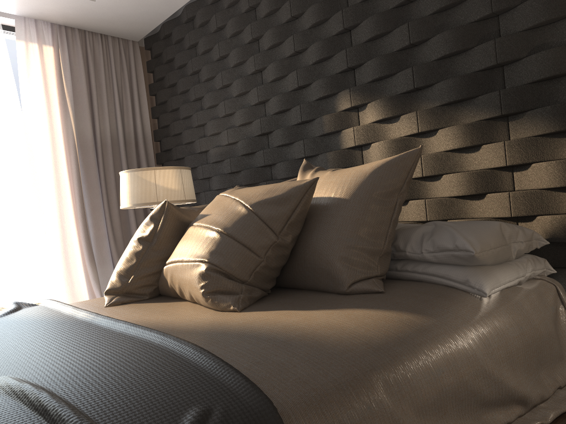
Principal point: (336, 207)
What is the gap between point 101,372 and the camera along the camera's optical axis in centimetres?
95

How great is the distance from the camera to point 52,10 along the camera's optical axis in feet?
11.5

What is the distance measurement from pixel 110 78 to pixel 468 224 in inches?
141

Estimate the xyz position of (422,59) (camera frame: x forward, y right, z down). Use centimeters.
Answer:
(219, 39, -66)

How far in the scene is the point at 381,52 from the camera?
2.35 metres

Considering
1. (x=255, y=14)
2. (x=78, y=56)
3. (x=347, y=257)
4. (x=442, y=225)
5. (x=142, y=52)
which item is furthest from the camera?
(x=142, y=52)

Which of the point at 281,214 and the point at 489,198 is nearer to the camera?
the point at 281,214

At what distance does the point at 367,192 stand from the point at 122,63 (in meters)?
3.39

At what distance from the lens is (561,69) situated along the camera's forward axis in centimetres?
171

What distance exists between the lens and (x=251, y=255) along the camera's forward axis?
62.0 inches

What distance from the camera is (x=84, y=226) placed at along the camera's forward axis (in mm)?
3699

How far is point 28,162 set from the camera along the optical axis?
3543 millimetres

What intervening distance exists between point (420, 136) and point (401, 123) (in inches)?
4.5

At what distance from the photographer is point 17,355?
114cm

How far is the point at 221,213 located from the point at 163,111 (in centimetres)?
279

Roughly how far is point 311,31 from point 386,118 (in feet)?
2.49

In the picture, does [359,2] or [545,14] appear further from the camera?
[359,2]

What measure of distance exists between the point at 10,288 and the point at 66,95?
1.49 metres

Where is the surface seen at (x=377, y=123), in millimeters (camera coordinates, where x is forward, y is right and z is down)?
(2389, 201, -409)

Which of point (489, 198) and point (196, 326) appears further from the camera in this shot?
point (489, 198)

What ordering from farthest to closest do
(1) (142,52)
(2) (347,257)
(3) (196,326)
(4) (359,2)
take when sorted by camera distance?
(1) (142,52), (4) (359,2), (2) (347,257), (3) (196,326)

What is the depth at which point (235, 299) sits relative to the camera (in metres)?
1.49

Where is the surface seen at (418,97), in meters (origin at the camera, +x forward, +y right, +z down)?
(2.22, 0.38, -0.50)
